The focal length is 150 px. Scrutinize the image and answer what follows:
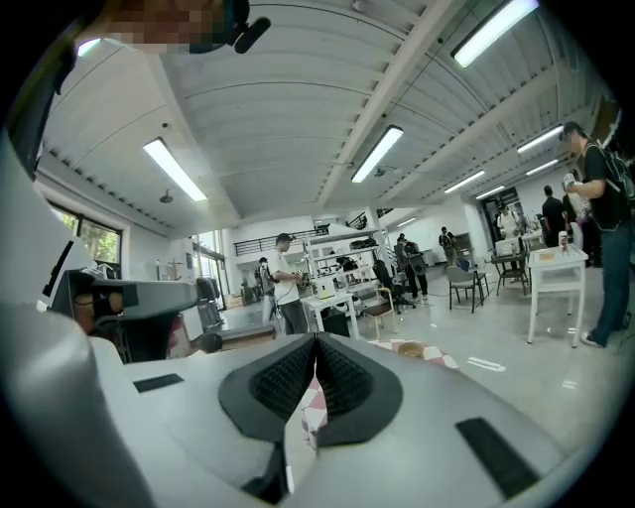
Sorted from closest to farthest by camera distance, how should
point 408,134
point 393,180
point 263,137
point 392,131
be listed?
point 392,131 < point 263,137 < point 408,134 < point 393,180

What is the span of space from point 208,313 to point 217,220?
2282mm

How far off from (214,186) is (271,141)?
49.19 inches

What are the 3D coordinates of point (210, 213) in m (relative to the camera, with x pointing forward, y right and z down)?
(2.809, -2.362, -0.937)

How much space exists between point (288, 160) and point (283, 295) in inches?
77.25

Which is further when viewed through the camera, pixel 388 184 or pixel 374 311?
pixel 388 184

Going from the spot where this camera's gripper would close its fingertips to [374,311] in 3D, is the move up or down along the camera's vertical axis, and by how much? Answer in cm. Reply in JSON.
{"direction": "down", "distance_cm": 77.3}

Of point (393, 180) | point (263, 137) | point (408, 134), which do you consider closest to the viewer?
point (263, 137)

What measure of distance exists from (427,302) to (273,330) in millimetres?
3300

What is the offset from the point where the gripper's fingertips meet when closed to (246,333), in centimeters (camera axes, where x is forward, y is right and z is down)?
(262.9, -148.5, 156.6)

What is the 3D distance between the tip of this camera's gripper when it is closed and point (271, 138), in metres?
2.175

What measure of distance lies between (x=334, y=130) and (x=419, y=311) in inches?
129.54

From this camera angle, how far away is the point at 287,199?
10.403ft

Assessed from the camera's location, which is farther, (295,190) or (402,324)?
(295,190)

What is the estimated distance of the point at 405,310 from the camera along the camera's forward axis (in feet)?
8.833

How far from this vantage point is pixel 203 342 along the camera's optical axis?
94.8 centimetres

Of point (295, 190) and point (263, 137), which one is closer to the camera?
point (263, 137)

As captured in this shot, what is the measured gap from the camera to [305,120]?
1.385 m

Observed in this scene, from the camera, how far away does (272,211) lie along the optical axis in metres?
3.380

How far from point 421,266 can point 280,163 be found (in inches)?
129.87

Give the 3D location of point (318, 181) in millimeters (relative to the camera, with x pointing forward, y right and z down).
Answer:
(2736, 16, -1474)

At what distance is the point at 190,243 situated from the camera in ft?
12.111

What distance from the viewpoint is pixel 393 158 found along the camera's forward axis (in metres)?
2.321

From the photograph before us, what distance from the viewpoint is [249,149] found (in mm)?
1602

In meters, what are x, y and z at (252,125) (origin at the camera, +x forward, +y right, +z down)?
(1.277, -0.738, -1.472)

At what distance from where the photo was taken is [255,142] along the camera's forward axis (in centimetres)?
152.7

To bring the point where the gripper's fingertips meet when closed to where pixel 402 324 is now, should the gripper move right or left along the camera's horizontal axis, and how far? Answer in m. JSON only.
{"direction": "right", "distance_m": 1.394}
